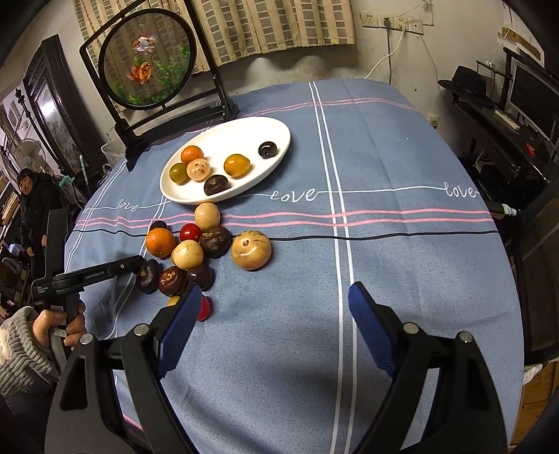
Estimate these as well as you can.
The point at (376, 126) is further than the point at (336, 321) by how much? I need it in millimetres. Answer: The point at (376, 126) is farther by 151 mm.
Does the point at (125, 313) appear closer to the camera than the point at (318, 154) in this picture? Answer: Yes
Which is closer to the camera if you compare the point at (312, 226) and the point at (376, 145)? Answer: The point at (312, 226), it seems.
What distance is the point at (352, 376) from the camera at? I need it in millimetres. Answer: Close to 147 mm.
